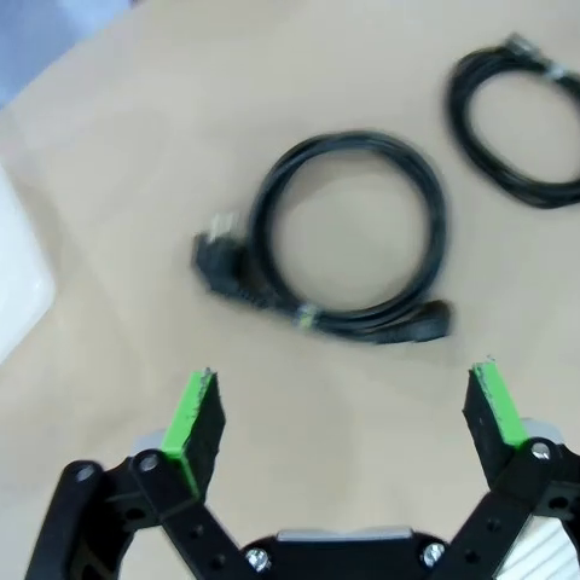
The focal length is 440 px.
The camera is 30.7 cm above the table.
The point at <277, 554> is 23.0 cm above the table.
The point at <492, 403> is 18.7 cm above the table.
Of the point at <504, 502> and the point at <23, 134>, the point at <23, 134> is lower.
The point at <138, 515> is 20.7 cm above the table.
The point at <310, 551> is 23.0 cm above the table.
